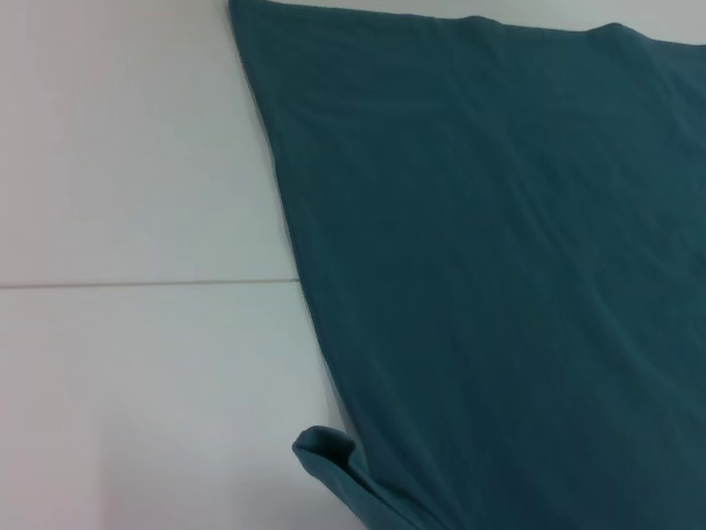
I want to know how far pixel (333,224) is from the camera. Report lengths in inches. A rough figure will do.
Approx. 16 inches.
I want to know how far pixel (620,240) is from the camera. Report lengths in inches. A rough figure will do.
Approx. 19 inches.
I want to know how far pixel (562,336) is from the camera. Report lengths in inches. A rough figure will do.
Approx. 16 inches.
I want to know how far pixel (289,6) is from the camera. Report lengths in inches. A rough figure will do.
Approx. 23 inches.
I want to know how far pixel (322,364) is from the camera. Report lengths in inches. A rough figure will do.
Approx. 14 inches.
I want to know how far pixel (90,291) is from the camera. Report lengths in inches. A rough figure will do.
Approx. 14 inches.
